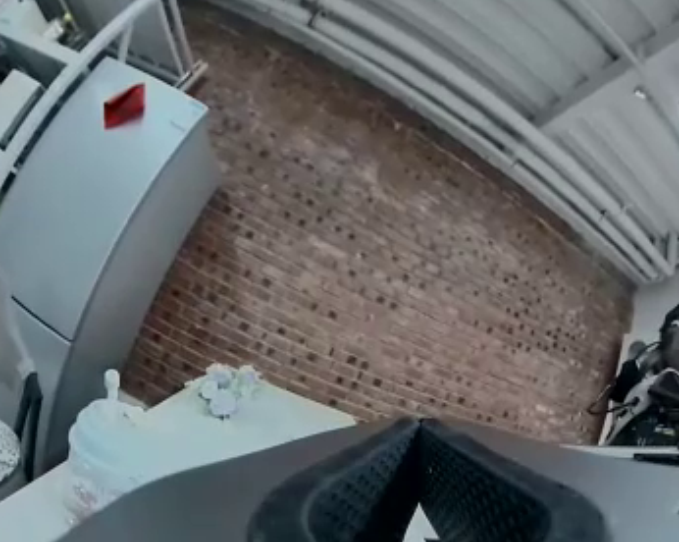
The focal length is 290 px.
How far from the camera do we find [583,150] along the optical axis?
159.9 centimetres

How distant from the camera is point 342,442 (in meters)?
0.089

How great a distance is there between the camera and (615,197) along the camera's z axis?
1.736m

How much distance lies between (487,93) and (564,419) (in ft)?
7.696

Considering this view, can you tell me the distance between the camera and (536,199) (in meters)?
1.873

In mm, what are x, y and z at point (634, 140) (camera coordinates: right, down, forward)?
(1922, -920, 1260)

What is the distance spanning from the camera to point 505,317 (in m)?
1.693

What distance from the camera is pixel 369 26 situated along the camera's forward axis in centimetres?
131.6

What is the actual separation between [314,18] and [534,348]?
99.34 inches

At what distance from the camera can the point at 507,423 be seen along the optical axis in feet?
5.227

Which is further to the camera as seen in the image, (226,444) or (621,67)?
(621,67)

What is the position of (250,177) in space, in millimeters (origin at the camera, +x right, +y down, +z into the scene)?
(-479, -483, 1551)

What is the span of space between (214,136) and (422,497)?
1809mm

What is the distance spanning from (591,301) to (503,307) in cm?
100.9

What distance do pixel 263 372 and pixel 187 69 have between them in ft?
5.381

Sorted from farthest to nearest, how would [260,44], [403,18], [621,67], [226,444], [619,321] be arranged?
[619,321], [260,44], [403,18], [621,67], [226,444]

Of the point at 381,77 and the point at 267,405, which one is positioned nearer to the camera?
the point at 267,405

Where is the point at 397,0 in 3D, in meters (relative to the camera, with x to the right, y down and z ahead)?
(0.257, -1.677, 1.439)

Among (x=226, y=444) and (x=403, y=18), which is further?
(x=403, y=18)

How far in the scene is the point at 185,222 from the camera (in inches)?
51.51

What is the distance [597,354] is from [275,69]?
3.188m

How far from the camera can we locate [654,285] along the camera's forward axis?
5.875ft

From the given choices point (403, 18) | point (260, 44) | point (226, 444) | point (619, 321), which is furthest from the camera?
point (619, 321)
